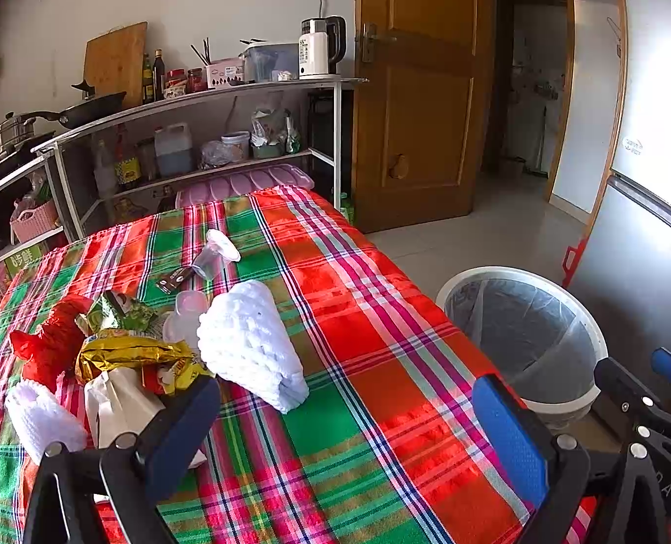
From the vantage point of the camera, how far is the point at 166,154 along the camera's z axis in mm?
1029

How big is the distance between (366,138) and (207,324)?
1.21m

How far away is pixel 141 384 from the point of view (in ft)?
0.52

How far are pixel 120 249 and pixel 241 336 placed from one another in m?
0.34

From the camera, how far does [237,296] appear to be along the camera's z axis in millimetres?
152

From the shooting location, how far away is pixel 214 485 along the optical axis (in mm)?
133

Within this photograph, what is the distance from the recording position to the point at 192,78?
97.5 centimetres

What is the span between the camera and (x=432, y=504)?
124 millimetres

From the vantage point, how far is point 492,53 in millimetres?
1114

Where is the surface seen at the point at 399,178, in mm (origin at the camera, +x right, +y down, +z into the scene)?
(294, -441, 1347)

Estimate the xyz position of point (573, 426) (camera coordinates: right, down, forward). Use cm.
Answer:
(67.4, 42.8, 57.2)

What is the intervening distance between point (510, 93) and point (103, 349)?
3468 millimetres

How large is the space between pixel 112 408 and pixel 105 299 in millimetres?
91

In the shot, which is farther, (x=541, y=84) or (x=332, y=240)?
(x=541, y=84)

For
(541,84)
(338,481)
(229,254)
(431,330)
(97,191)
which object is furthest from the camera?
(541,84)

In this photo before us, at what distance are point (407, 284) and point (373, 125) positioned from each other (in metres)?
1.08

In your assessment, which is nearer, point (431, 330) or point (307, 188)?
point (431, 330)

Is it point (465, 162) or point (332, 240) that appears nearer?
point (332, 240)

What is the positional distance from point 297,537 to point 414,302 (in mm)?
213

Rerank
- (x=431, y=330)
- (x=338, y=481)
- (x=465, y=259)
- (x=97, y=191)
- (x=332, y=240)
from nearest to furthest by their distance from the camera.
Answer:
1. (x=338, y=481)
2. (x=431, y=330)
3. (x=332, y=240)
4. (x=97, y=191)
5. (x=465, y=259)

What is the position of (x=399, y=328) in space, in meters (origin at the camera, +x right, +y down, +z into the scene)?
(0.052, 0.046, 0.241)

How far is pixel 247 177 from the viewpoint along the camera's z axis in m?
1.20

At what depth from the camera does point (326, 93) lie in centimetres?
125.2
